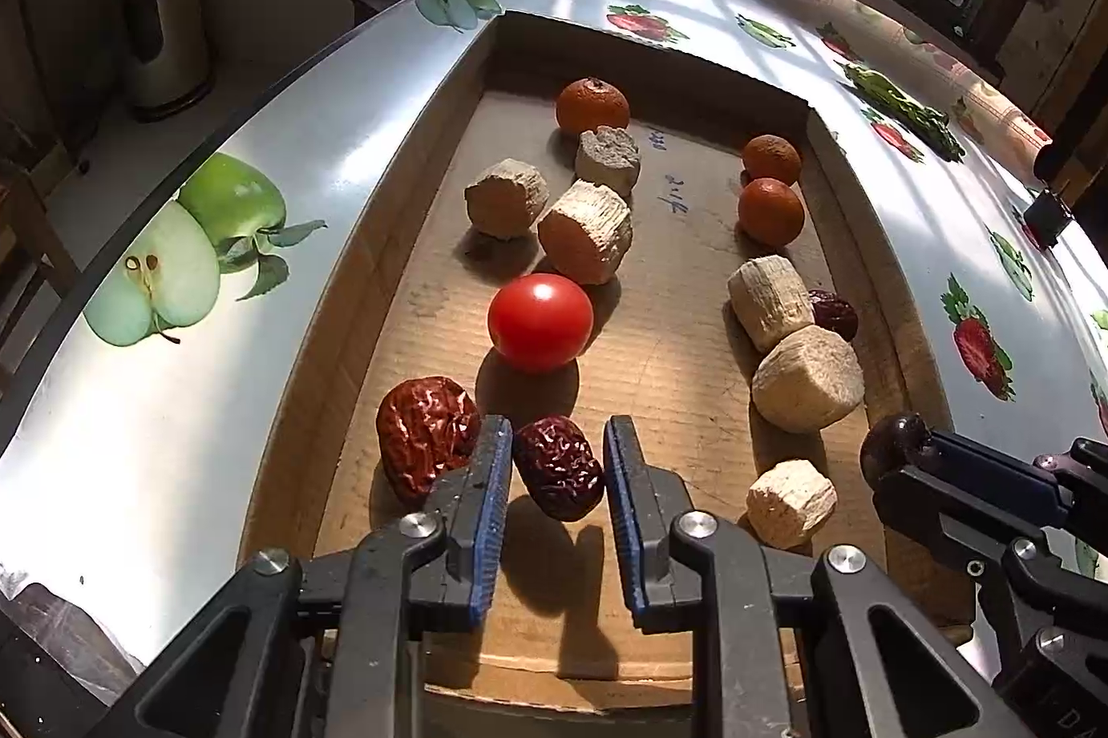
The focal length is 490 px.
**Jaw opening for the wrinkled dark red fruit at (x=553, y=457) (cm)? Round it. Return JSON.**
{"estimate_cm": 2}

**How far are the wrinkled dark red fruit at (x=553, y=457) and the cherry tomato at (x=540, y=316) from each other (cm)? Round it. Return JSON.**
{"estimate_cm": 4}

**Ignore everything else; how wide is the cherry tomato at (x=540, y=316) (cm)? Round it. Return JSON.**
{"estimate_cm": 3}

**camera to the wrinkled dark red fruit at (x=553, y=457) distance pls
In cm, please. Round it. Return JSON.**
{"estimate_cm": 11}

